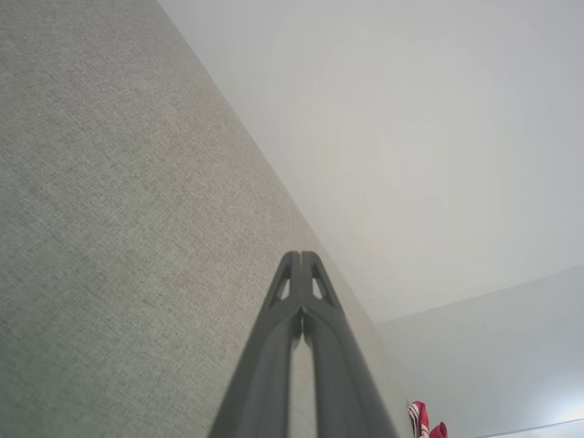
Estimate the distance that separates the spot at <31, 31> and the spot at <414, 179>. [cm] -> Around 46.2 centimetres
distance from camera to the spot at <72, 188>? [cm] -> Around 17.5 centimetres
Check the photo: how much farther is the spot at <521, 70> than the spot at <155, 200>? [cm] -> Around 15.1 centimetres
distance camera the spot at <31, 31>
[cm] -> Around 20.1 centimetres
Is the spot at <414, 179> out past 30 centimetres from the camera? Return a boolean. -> True
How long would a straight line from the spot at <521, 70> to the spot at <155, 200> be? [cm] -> Around 46.4 centimetres
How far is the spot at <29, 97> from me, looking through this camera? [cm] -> Around 17.8 centimetres
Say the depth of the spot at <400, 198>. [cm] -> Around 49.1 centimetres
